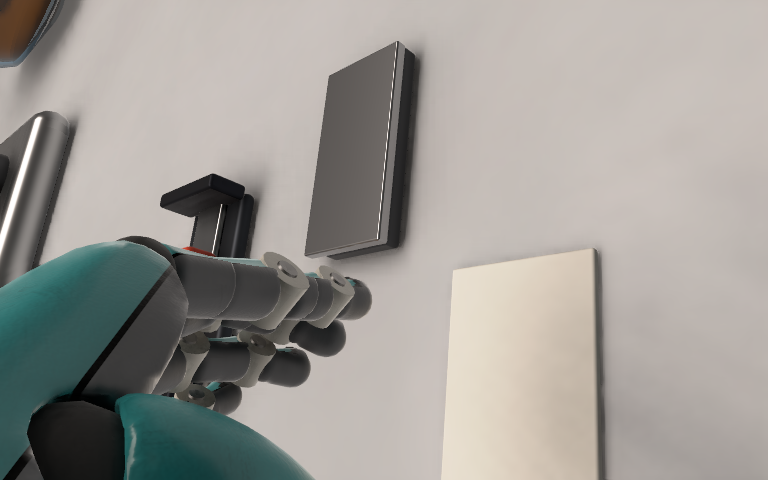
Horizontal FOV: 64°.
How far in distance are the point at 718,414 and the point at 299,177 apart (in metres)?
0.20

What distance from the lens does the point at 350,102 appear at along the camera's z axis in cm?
26.0

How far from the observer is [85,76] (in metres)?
0.62

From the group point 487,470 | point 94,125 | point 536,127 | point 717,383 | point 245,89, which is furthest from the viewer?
point 94,125

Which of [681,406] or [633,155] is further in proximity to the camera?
[633,155]

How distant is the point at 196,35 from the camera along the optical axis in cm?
43.9

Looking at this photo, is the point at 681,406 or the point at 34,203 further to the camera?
the point at 34,203

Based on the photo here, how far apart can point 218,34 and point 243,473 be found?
40.1 centimetres

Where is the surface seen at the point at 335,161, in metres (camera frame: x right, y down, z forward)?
(-0.020, -0.032, 0.255)

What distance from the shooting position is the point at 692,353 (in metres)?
0.15

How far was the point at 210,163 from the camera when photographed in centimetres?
36.3

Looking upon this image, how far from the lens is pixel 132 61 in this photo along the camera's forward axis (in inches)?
20.66

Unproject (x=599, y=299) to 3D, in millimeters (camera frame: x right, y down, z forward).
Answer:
(59, 16, 170)

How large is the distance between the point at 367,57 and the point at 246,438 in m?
0.22

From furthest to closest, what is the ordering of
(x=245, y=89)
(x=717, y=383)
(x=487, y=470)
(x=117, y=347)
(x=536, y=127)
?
(x=245, y=89) → (x=536, y=127) → (x=487, y=470) → (x=717, y=383) → (x=117, y=347)

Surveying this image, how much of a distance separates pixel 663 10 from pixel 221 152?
0.819 ft

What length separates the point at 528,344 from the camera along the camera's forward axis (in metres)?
0.18

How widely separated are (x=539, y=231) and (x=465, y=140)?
51 millimetres

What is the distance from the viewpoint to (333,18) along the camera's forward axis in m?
0.31

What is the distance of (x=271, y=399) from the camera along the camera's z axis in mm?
258

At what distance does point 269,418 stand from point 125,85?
1.229ft

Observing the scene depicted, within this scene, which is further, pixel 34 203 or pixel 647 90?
pixel 34 203

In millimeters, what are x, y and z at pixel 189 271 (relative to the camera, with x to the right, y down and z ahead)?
(-29, 5, 91)
